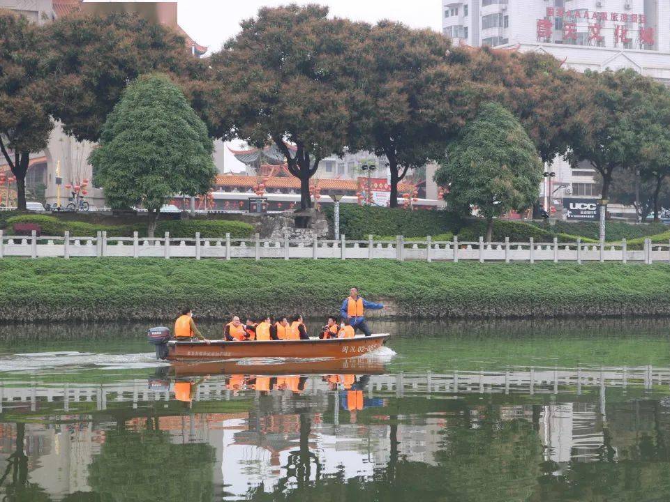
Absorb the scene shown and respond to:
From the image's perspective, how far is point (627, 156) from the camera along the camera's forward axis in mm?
63876

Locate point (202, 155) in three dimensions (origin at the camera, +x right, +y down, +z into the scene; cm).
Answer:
(-628, -453, 5055)

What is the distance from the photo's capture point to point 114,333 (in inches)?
1349

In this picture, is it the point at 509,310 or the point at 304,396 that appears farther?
the point at 509,310

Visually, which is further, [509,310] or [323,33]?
[323,33]

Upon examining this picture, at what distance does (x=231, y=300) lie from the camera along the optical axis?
40373 mm

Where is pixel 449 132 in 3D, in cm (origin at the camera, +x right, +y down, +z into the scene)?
(614, -633, 5721)

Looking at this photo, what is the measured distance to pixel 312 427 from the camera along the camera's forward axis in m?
17.7

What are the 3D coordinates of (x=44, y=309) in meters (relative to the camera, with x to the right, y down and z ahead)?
(-10.22, 2.07, 37.70)

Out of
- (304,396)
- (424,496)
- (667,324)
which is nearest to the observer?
(424,496)

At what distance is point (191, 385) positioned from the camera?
23.2m

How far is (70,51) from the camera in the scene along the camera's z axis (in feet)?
168

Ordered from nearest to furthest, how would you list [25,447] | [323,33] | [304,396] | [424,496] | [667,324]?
[424,496] < [25,447] < [304,396] < [667,324] < [323,33]

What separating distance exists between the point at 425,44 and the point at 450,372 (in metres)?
34.3

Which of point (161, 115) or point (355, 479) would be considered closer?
point (355, 479)

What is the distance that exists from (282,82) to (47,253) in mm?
17061

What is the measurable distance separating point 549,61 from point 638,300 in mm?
23273

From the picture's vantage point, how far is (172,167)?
49305mm

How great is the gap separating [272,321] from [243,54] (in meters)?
22.8

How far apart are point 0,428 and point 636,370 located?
1522 centimetres

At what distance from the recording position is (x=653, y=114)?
63834mm

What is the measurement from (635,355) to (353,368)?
8490 mm

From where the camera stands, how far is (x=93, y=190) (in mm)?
76688
